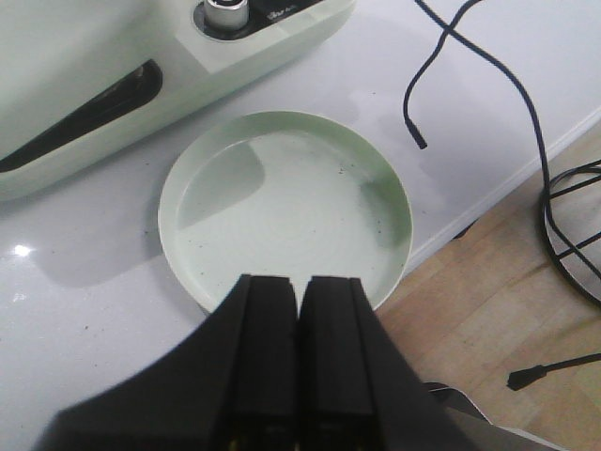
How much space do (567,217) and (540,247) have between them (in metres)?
0.134

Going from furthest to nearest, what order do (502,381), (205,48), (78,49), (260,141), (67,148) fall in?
(502,381), (260,141), (205,48), (67,148), (78,49)

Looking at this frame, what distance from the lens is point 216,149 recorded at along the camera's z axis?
14.44 inches

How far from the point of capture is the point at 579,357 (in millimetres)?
1146

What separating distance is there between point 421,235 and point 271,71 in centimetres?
20.2

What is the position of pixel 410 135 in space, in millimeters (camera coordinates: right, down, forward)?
(98, -62, 413)

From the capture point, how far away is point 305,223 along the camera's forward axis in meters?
0.351

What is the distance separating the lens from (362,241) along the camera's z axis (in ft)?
1.145

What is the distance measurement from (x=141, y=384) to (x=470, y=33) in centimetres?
50.7

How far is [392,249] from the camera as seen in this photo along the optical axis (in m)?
0.345

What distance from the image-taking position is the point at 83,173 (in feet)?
1.160

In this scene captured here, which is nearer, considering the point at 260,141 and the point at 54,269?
the point at 54,269

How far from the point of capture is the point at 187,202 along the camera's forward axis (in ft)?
1.134

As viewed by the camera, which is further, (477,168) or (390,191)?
(477,168)

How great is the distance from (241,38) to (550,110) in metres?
0.303

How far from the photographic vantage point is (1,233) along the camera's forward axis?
32.4 centimetres

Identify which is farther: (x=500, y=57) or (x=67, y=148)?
(x=500, y=57)

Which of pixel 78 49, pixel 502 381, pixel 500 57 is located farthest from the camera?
pixel 502 381

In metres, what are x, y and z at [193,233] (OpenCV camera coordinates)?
(-0.078, 0.021, 0.334)

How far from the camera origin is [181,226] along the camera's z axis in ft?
1.099

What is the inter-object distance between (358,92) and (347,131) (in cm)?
7.1

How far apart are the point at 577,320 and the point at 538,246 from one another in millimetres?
210

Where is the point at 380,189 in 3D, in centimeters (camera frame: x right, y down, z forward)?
(6.4, -1.2, 37.0)
